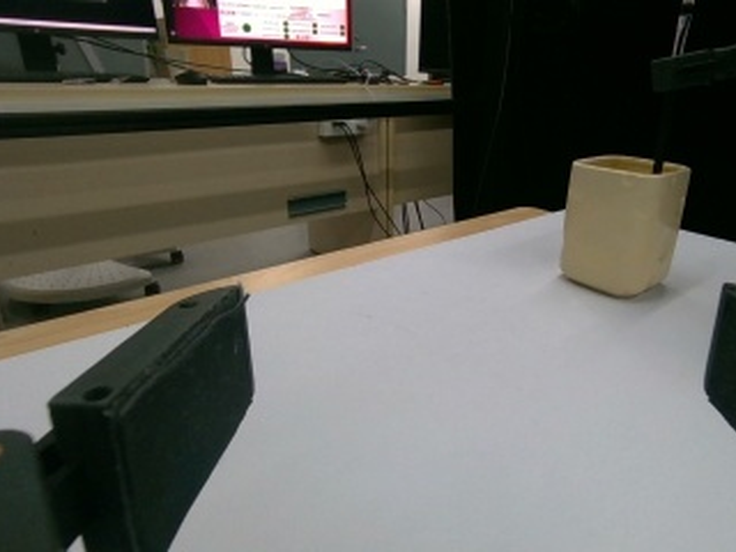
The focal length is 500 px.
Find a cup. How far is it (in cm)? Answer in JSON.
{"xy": [624, 201], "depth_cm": 40.3}
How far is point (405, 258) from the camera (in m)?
0.518
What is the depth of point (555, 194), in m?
1.413
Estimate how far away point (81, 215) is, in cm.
121.6
